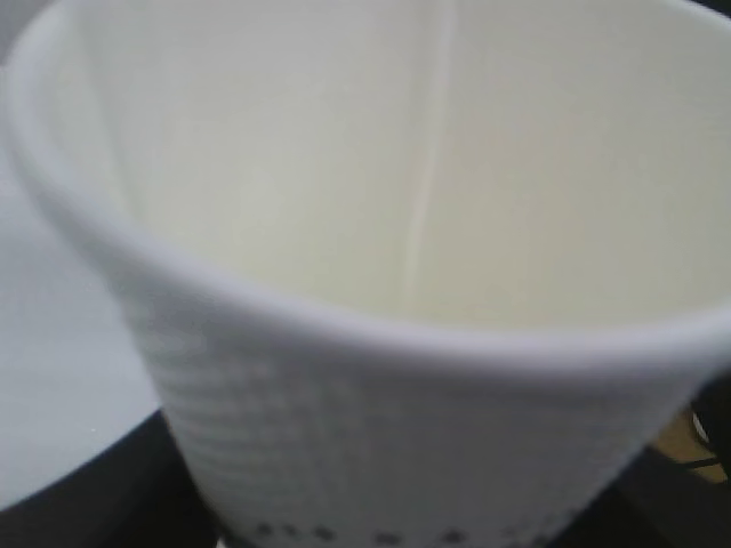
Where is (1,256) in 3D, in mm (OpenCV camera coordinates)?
(-190, 1, 296)

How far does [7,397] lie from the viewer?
22.6 cm

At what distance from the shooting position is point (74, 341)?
0.839 feet

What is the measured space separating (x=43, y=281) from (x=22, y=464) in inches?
4.20

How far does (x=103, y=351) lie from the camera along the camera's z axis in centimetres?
25.3

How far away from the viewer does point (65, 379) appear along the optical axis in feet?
0.783

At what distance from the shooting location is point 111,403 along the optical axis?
9.09 inches

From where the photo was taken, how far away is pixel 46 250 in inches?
11.95

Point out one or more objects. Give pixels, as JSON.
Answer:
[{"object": "cup", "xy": [400, 287]}]

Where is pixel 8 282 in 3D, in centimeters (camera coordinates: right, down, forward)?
(-17.6, 1.4, 27.9)

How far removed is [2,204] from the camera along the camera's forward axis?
33.3 cm

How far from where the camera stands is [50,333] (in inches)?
10.14

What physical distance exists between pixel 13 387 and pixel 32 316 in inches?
1.71
